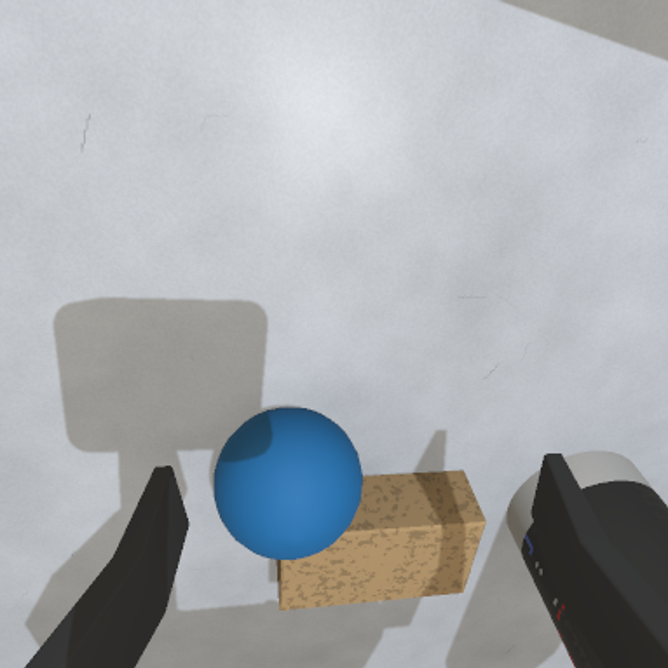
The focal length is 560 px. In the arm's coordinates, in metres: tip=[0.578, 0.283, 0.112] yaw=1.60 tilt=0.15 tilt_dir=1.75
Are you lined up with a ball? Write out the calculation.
Ball: pixel (288, 483)
Where the gripper would land: (333, 376)
Gap right in the picture: about -0.016 m
Gap up in the picture: about -0.005 m
Picture right, in the arm's axes = (cos(yaw), sin(yaw)) = (cos(1.60), sin(1.60)) = (-0.029, 1.000)
Picture up, in the arm's axes = (-sin(yaw), cos(yaw)) = (-1.000, -0.029)
Move = gap right * picture right + gap up * picture up = -0.016 * (-0.029, 1.000) + (-0.005) * (-1.000, -0.029) = (0.005, -0.016) m
New position = tip + move = (0.578, 0.283) + (0.005, -0.016) = (0.583, 0.267) m
Distance to move = sqrt(0.005^2 + (-0.016)^2) = 0.017 m
Lined up (within 0.02 m)? 0.017 < 0.02, so yes
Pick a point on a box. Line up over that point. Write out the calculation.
Box: pixel (393, 545)
Where the gripper would land: (333, 376)
Gap right in the picture: about 0.013 m
Gap up in the picture: about -0.052 m
Picture right, in the arm's axes = (cos(yaw), sin(yaw)) = (cos(1.60), sin(1.60)) = (-0.029, 1.000)
Picture up, in the arm's axes = (-sin(yaw), cos(yaw)) = (-1.000, -0.029)
Move = gap right * picture right + gap up * picture up = 0.013 * (-0.029, 1.000) + (-0.052) * (-1.000, -0.029) = (0.052, 0.015) m
New position = tip + move = (0.578, 0.283) + (0.052, 0.015) = (0.630, 0.298) m
Distance to move = sqrt(0.052^2 + 0.015^2) = 0.054 m
Lined up to begin with (within 0.02 m)? 0.054 >= 0.02, so no
